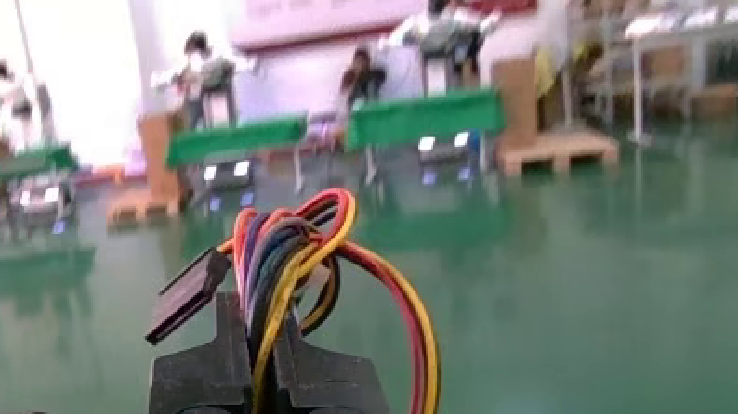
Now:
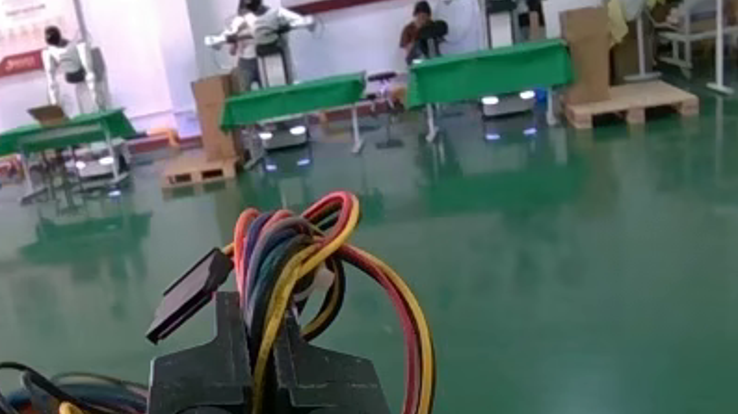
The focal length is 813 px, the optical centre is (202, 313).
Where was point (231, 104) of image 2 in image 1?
[176, 143]
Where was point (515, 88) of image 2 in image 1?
[450, 132]
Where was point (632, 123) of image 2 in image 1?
[559, 169]
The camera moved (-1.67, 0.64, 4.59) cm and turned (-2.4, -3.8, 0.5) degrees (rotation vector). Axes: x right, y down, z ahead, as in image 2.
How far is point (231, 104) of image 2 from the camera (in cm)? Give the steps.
In image 1: (176, 143)
Lens distortion: small
Without the rotation = (176, 143) rotated by (2.4, 3.8, -0.5) degrees = (228, 107)
Disparity in x = 228 − 231 = -3 px, too small to triangulate
Estimated depth ≈ 647.9 cm
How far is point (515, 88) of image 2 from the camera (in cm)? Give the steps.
In image 1: (450, 132)
Lens distortion: small
Without the rotation = (450, 132) rotated by (2.4, 3.8, -0.5) degrees = (511, 89)
Disparity in x = 511 − 515 = -4 px, too small to triangulate
Estimated depth ≈ 618.0 cm
